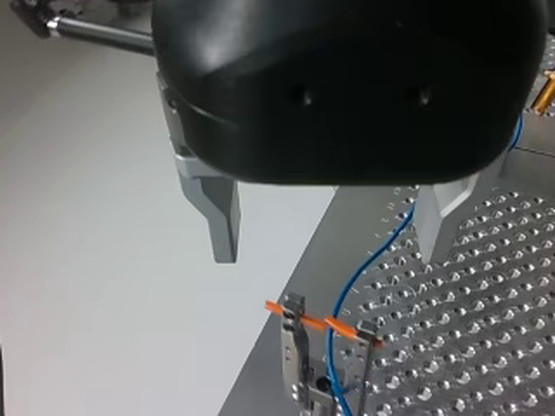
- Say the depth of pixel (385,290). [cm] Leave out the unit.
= 38.1
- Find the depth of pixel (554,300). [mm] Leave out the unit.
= 369
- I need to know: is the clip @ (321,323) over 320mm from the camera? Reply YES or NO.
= NO.
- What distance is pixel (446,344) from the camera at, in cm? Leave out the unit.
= 34.7
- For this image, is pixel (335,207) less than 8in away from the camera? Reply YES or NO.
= NO.
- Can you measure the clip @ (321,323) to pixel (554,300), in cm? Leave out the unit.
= 26.8
